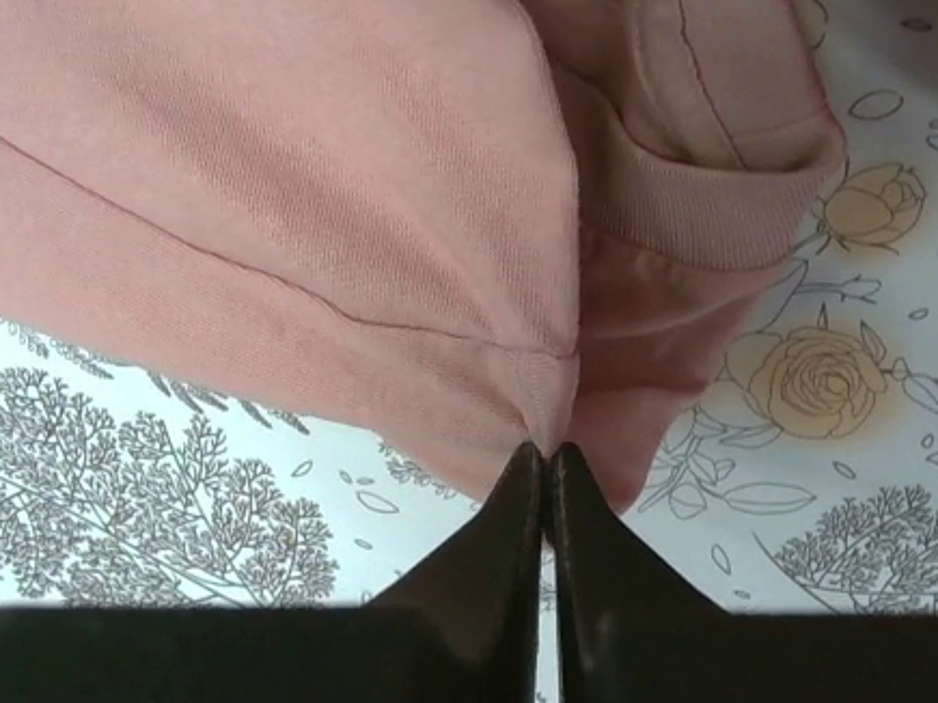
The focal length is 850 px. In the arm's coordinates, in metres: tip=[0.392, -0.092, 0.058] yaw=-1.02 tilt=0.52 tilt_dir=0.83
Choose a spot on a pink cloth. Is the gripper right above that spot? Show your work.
Pink cloth: pixel (218, 117)
Where the gripper would land: (562, 424)
Offset right in the image ≈ -0.072 m
Offset up in the image ≈ 0.055 m
Image right, in the arm's axes = (cos(yaw), sin(yaw)) = (cos(-1.02), sin(-1.02)) = (0.523, -0.852)
Image up, in the arm's axes = (-sin(yaw), cos(yaw)) = (0.852, 0.523)
Move = offset right × image right + offset up × image up = -0.072 × (0.523, -0.852) + 0.055 × (0.852, 0.523) = (0.009, 0.090) m
New position = tip + move = (0.392, -0.092) + (0.009, 0.090) = (0.401, -0.002) m
Length of the move = √(0.009² + 0.090²) = 0.090 m
Lined up (within 0.02 m)? 0.090 ≥ 0.02, so no
